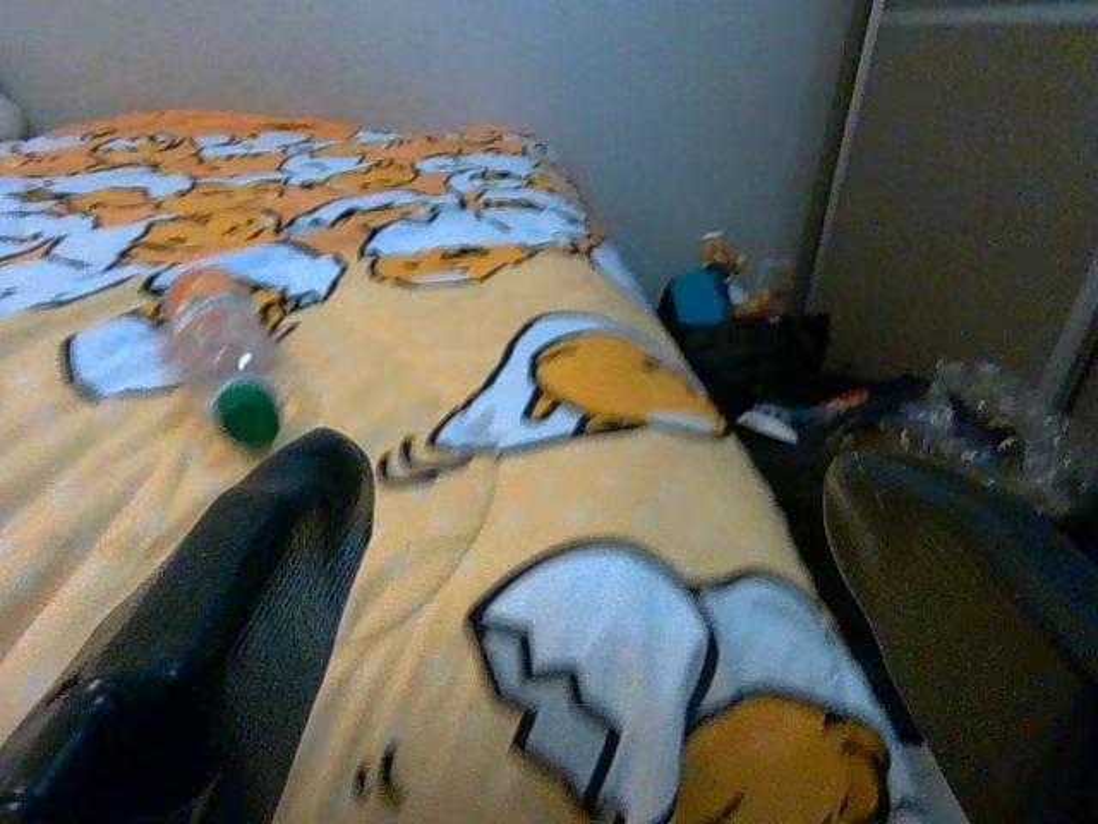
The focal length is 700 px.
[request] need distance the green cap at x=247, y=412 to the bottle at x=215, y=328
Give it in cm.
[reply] 8.6 centimetres
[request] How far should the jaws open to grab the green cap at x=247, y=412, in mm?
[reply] 33 millimetres
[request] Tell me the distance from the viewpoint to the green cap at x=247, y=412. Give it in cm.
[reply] 31.6 centimetres
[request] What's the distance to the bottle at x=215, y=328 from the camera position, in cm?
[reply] 37.5 centimetres
